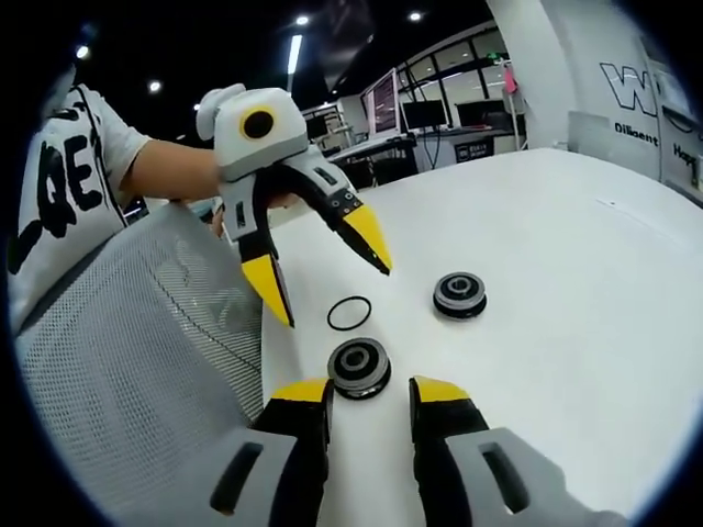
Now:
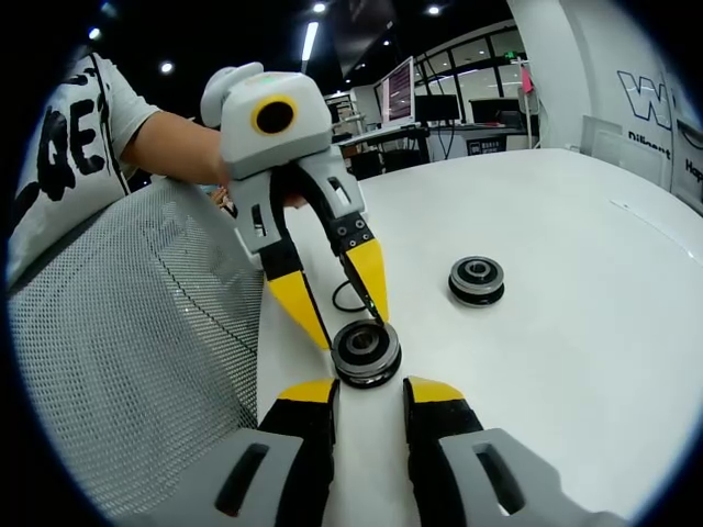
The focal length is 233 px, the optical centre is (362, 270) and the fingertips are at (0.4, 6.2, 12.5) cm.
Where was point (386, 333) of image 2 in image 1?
[375, 350]
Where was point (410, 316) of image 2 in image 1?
[398, 332]
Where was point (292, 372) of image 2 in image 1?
[290, 380]
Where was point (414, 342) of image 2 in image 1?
[403, 355]
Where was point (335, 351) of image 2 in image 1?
[331, 367]
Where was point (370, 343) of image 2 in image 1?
[362, 359]
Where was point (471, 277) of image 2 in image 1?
[454, 294]
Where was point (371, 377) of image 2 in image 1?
[364, 390]
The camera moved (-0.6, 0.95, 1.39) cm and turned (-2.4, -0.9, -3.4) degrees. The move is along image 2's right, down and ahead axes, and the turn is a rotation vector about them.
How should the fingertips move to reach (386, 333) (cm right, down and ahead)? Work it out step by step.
In image 1: (375, 350)
Lens distortion: small
With the camera's turn undone = (375, 350) rotated by (2.4, 0.9, 3.4) degrees = (374, 340)
Parallax in x = 374 - 386 = -12 px
Pixels from centre = 374 - 362 = 12 px
Depth = (focal length × move right - pixels from centre × move ahead) / parallax = (233 × (-0.6) - 12 × 1.39) / (-12) = (-139.8 - 16.68) / (-12) = -156.48 / (-12) = 13.0 cm
Right of the camera = (x - centre x) × depth / focal length = (386 - 362) × 13.0 / 233 = 1.3 cm
Down from the camera = (y - centre y) × depth / focal length = (333 - 270) × 13.0 / 233 = 3.5 cm
Offset = (right, down, depth) - fingertips = (1.3, 3.5, 13.0) - (0.4, 6.2, 12.5) = (0.9, -2.7, 0.5) cm
Is that point where the fingertips would close? no
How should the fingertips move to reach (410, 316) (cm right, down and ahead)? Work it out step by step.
In image 1: (398, 332)
Lens distortion: small
With the camera's turn undone = (398, 332) rotated by (2.4, 0.9, 3.4) degrees = (398, 324)
Parallax in x = 398 - 410 = -12 px
Pixels from centre = 398 - 362 = 36 px
Depth = (focal length × move right - pixels from centre × move ahead) / parallax = (233 × (-0.6) - 36 × 1.39) / (-12) = (-139.8 - 50.04) / (-12) = -189.84 / (-12) = 15.8 cm
Right of the camera ≈ 3.4 cm
Down from the camera ≈ 3.2 cm
Offset = (right, down, depth) - fingertips = (3.4, 3.2, 15.8) - (0.4, 6.2, 12.5) = (3.0, -3.0, 3.3) cm
Is that point where the fingertips would close? no
